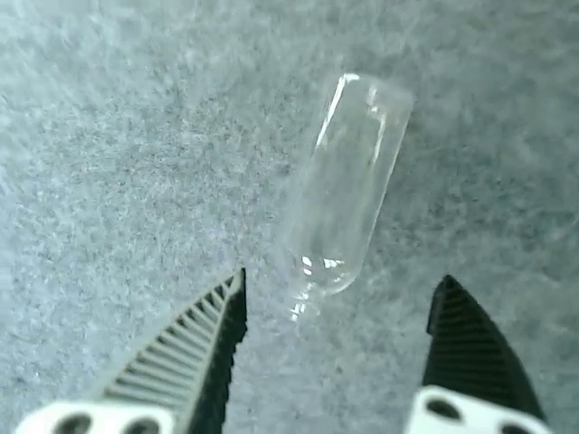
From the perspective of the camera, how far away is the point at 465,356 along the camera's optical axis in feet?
0.291

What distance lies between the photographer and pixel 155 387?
3.25 inches

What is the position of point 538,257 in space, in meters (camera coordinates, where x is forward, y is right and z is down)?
(0.197, 0.121, 0.018)

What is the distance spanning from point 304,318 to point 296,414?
0.173 ft

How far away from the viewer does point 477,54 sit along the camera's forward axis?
207 mm

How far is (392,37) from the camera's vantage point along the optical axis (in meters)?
0.215

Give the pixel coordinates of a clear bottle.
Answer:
(348, 181)

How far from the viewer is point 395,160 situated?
0.704 ft

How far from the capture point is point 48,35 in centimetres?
26.7

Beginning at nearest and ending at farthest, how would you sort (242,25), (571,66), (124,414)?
(124,414) < (571,66) < (242,25)

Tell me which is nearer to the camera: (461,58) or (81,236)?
(461,58)

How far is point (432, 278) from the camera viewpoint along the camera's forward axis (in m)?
0.209

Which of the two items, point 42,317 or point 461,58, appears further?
point 42,317

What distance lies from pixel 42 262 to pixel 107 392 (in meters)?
0.217

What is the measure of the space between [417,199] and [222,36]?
0.474 ft

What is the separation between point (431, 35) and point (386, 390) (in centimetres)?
18.5

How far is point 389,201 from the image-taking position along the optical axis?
21.5cm

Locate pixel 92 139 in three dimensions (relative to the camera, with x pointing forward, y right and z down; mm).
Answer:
(261, -125, -51)
